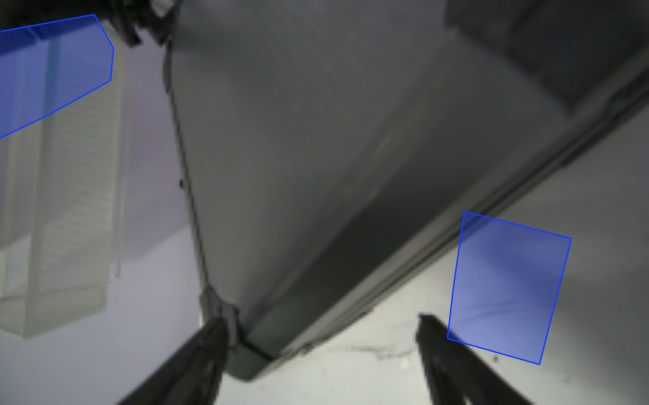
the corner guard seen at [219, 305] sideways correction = 2.1 in to the left
